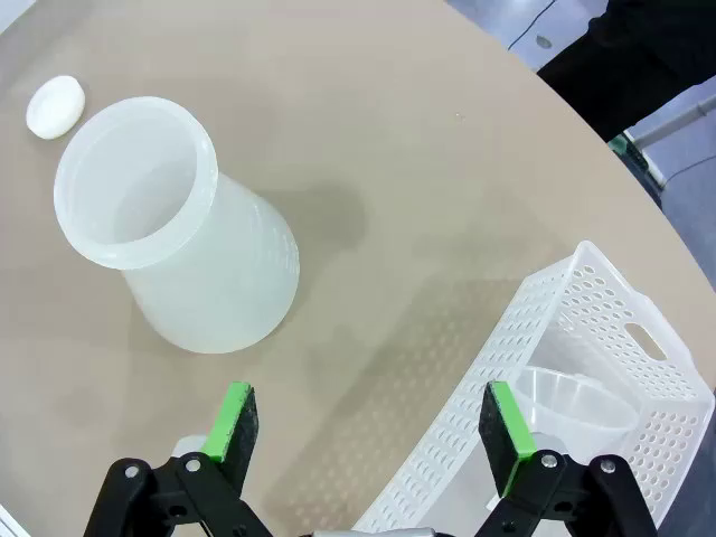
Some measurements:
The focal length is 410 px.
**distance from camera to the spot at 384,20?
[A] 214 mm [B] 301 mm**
[B] 301 mm

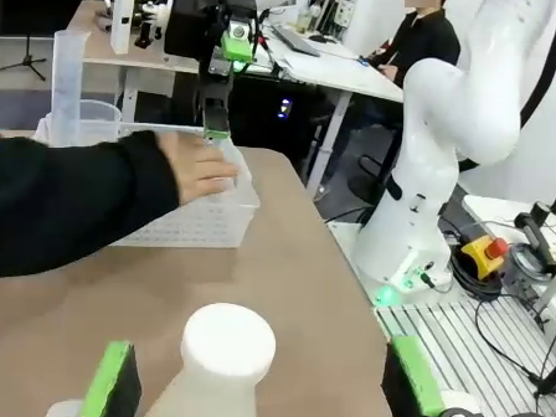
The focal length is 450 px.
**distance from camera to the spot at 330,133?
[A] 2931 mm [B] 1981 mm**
[B] 1981 mm

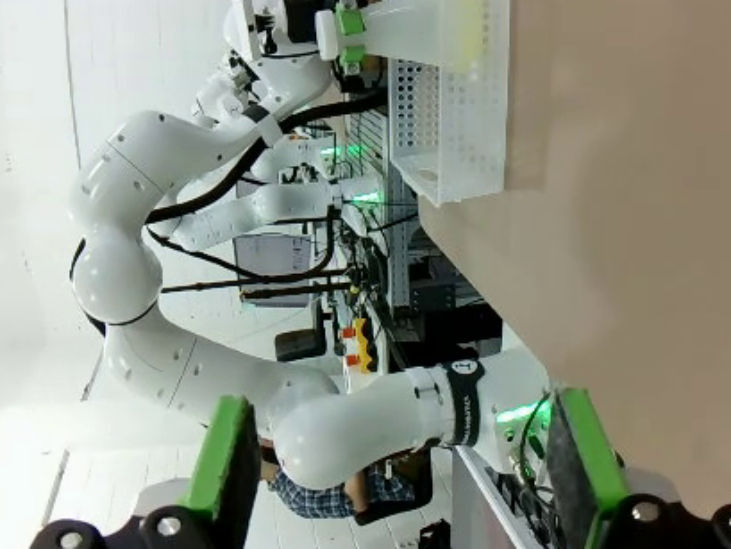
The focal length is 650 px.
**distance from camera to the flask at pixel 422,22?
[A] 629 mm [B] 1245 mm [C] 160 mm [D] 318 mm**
[A] 629 mm

